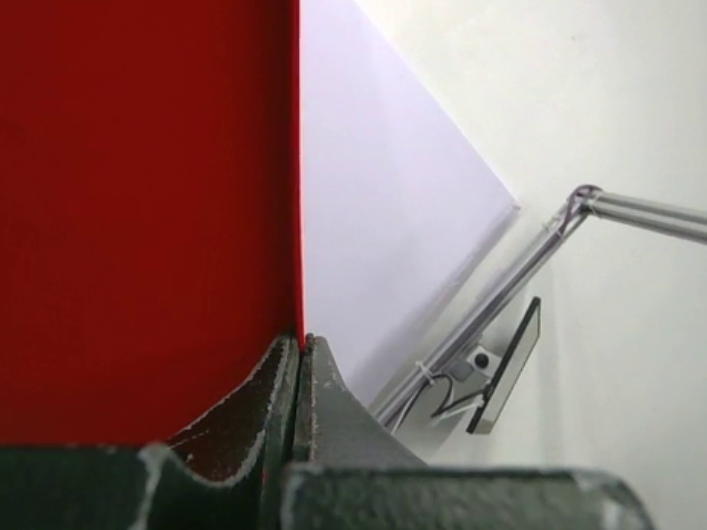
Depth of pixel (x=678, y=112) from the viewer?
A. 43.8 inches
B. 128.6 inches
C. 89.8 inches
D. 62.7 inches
A. 43.8 inches
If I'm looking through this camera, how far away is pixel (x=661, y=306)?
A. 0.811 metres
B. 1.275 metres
B. 1.275 metres
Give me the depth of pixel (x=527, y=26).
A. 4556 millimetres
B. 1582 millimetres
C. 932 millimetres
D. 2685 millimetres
C. 932 millimetres
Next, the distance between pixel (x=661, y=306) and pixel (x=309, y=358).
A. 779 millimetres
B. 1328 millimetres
B. 1328 millimetres
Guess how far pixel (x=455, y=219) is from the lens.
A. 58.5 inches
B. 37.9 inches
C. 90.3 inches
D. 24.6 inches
B. 37.9 inches
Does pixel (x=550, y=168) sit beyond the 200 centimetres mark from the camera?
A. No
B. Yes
A. No
